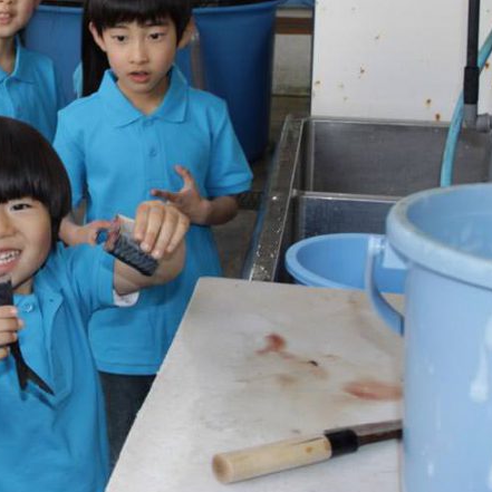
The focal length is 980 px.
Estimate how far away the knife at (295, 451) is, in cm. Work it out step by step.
Edges: (212, 470), (402, 430)
Physical size parallel to the image plane ≈ 15.7 cm
Size in the image = √((402 − 212)² + (470 − 430)²) = 194 px
Distance = focal length × physical size ÷ size in the image = 980 × 15.7 ÷ 194 = 79.3 cm
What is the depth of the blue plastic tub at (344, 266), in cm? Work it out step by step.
Edges: (284, 258), (405, 269)
Physical size parallel to the image plane ≈ 21.1 cm
Size in the image = √((405 − 284)² + (269 − 258)²) = 121 px
Distance = focal length × physical size ÷ size in the image = 980 × 21.1 ÷ 121 = 170.9 cm
